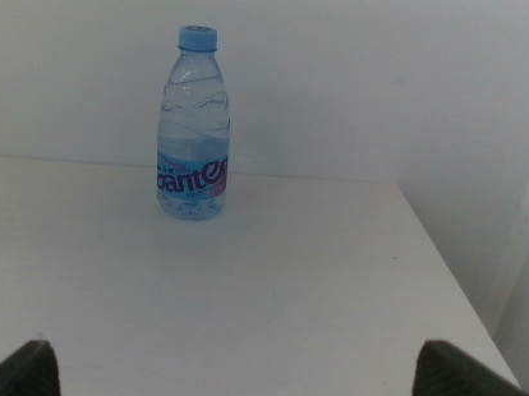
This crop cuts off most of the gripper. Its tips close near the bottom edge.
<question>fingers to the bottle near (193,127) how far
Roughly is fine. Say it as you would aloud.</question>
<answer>Three hundred ninety-seven millimetres.</answer>
